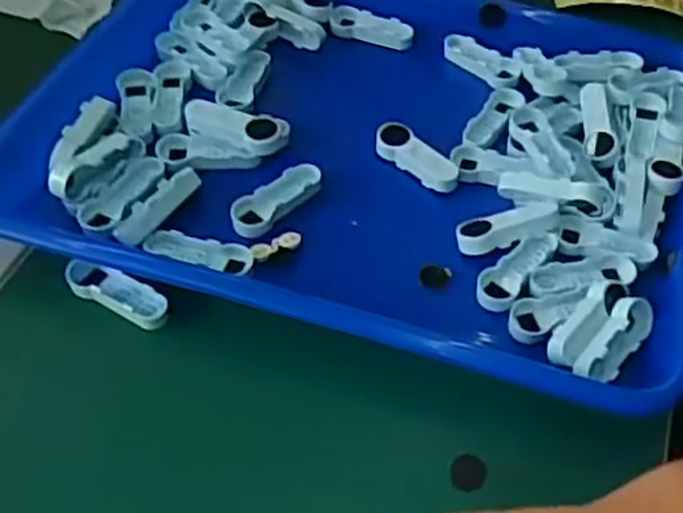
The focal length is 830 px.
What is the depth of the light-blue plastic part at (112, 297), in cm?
36.0
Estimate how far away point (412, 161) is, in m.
0.419
